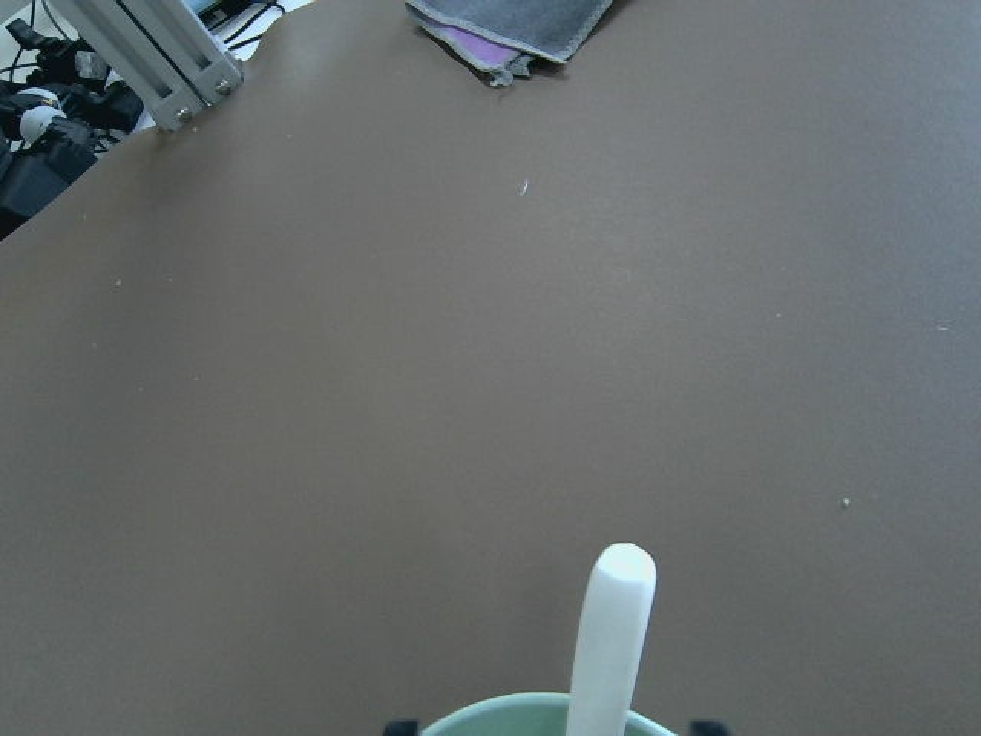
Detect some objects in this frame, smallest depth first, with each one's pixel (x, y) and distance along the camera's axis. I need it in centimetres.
1. white plastic stick: [621, 586], 22.2 cm
2. purple cloth: [492, 54], 41.0 cm

